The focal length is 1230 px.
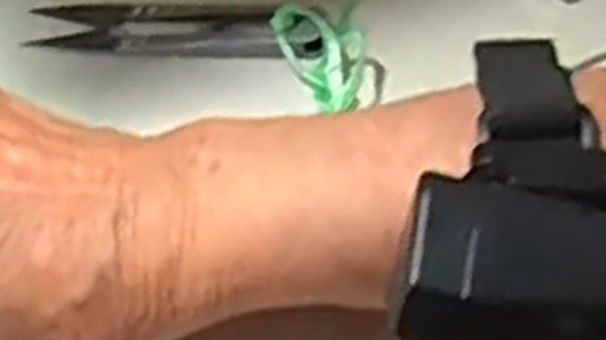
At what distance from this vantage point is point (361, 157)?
0.295 metres

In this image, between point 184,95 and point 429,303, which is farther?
point 184,95

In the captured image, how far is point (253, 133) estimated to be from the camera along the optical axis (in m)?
0.306

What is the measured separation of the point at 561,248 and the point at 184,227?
0.299 feet

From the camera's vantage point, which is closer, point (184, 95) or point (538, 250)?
point (538, 250)

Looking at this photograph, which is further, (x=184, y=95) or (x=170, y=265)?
(x=184, y=95)

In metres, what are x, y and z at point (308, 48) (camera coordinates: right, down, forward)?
(0.002, -0.039, 0.390)

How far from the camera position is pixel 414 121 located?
30.1 centimetres

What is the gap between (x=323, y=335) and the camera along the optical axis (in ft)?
1.078

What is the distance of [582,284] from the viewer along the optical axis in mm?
251

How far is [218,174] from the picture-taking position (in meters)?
0.300

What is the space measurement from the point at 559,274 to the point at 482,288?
0.017 m

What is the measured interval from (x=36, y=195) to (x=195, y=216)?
3.8 cm

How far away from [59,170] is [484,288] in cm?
11.2

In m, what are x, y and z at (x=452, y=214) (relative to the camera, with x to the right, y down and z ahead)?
(0.031, 0.009, 0.254)

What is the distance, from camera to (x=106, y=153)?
1.006ft

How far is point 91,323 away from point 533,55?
12.6 centimetres

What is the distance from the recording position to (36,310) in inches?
11.35

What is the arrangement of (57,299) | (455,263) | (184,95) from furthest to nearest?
(184,95) → (57,299) → (455,263)

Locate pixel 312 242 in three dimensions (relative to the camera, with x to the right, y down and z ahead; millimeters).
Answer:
(2, 17, 292)

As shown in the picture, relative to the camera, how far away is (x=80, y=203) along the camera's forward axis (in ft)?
0.967

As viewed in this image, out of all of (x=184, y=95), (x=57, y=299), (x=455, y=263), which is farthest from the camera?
(x=184, y=95)

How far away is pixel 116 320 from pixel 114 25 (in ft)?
0.457
